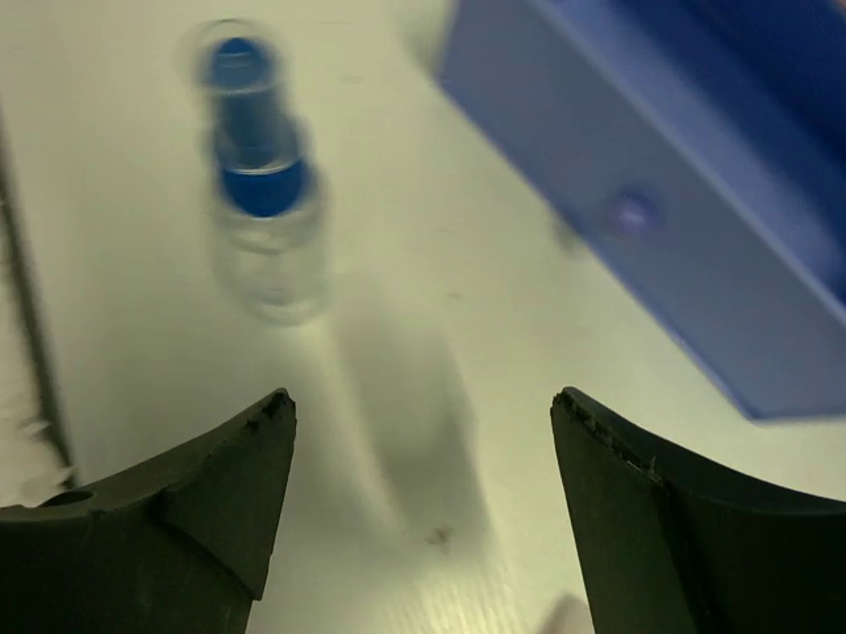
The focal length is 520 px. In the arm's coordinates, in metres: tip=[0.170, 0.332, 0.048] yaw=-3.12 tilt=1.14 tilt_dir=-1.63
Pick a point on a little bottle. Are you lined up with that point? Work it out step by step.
Little bottle: pixel (261, 198)
Where the gripper would land if it went straight down: (397, 422)
Gap right in the picture ≈ -0.043 m
Gap up in the picture ≈ 0.042 m
Picture right, in the arm's axes = (cos(yaw), sin(yaw)) = (cos(-3.12), sin(-3.12)) = (-1.000, -0.022)
Picture up, in the arm's axes = (-sin(yaw), cos(yaw)) = (0.022, -1.000)
Move = gap right × picture right + gap up × picture up = -0.043 × (-1.000, -0.022) + 0.042 × (0.022, -1.000) = (0.044, -0.041) m
Target = tip + move = (0.170, 0.332) + (0.044, -0.041) = (0.214, 0.291) m
Distance to move = √(0.044² + (-0.041)²) = 0.060 m
Lined up (within 0.02 m)? 0.060 ≥ 0.02, so no
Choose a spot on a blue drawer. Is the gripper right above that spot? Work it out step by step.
Blue drawer: pixel (688, 172)
Where the gripper would land if it went straight down: (397, 422)
Gap right in the picture ≈ 0.089 m
Gap up in the picture ≈ 0.077 m
Picture right, in the arm's axes = (cos(yaw), sin(yaw)) = (cos(-3.12), sin(-3.12)) = (-1.000, -0.022)
Picture up, in the arm's axes = (-sin(yaw), cos(yaw)) = (0.022, -1.000)
Move = gap right × picture right + gap up × picture up = 0.089 × (-1.000, -0.022) + 0.077 × (0.022, -1.000) = (-0.087, -0.079) m
Target = tip + move = (0.170, 0.332) + (-0.087, -0.079) = (0.083, 0.253) m
Distance to move = √((-0.087)² + (-0.079)²) = 0.118 m
Lined up (within 0.02 m)? 0.118 ≥ 0.02, so no
